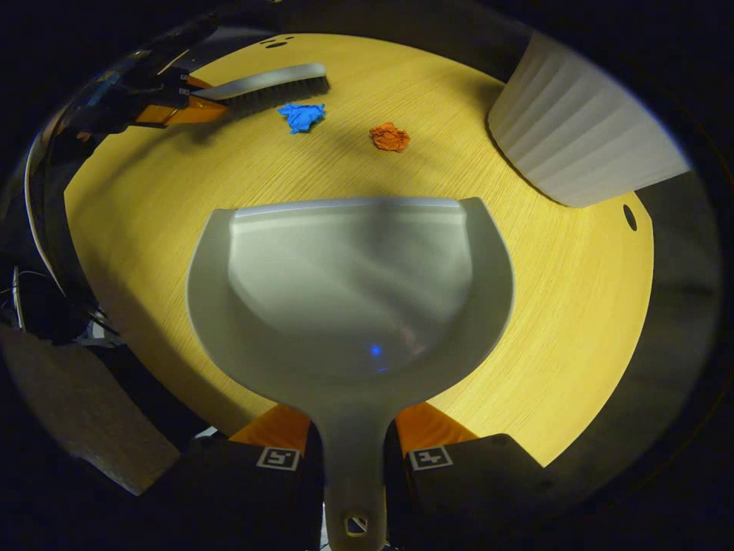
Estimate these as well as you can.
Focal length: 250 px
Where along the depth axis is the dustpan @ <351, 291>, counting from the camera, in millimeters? ~167 mm
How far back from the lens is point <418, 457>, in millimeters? ~62 mm
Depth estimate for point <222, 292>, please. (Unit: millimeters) ~151 mm
